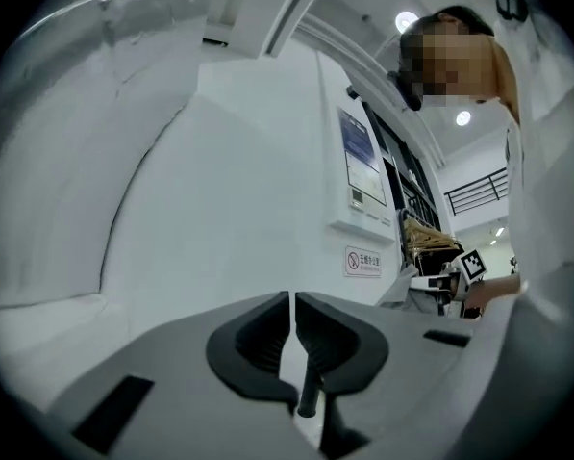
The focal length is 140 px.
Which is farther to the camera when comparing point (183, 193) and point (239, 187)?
point (239, 187)

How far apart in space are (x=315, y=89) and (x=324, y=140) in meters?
0.657

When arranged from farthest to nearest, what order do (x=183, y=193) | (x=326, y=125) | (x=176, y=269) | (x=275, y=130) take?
(x=326, y=125) → (x=275, y=130) → (x=183, y=193) → (x=176, y=269)

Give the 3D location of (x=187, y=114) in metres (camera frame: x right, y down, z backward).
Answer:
(-0.347, -0.395, -0.360)

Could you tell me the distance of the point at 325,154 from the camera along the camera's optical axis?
62.2cm

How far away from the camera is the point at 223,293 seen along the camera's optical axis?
312 millimetres

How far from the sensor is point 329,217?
521 mm

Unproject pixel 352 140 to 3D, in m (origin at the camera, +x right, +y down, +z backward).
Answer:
(0.384, -0.531, -0.721)

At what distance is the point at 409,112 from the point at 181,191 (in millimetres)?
5088

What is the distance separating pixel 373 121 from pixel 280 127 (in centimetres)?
336.6

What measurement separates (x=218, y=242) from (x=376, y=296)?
25.51 inches

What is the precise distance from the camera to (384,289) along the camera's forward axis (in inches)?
22.91

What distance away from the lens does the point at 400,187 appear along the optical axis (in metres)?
1.752

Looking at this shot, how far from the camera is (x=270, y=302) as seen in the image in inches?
3.56

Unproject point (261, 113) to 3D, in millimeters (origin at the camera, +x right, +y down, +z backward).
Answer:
(-115, -495, -508)

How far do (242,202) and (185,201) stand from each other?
0.493ft

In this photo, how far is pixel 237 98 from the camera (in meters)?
0.473

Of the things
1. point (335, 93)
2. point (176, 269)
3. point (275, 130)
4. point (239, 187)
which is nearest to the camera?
point (176, 269)

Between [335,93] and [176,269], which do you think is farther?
[335,93]

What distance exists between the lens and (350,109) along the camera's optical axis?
3.057 feet

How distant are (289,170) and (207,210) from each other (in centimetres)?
31.0

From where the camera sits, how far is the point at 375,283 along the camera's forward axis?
561 millimetres
